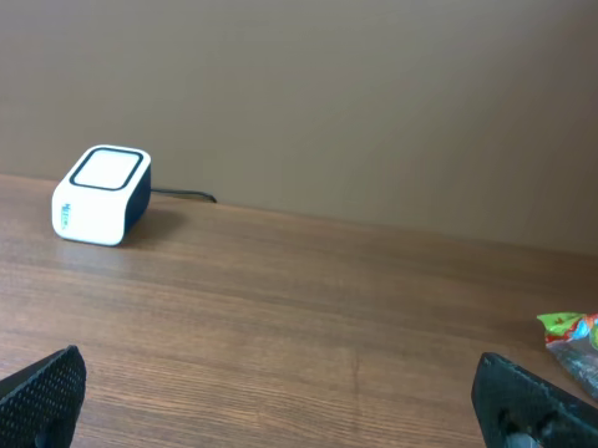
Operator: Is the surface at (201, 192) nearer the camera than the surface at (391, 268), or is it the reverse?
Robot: The surface at (391, 268).
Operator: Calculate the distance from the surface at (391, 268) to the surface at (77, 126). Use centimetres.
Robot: 50.1 cm.
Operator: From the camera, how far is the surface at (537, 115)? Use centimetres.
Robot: 56.4 cm.
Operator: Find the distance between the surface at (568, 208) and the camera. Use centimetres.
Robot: 62.4 cm.
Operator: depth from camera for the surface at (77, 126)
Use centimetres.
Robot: 58.9 cm.
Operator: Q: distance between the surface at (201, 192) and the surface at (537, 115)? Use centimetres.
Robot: 49.4 cm.
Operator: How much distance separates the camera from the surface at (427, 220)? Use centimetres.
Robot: 64.0 cm.
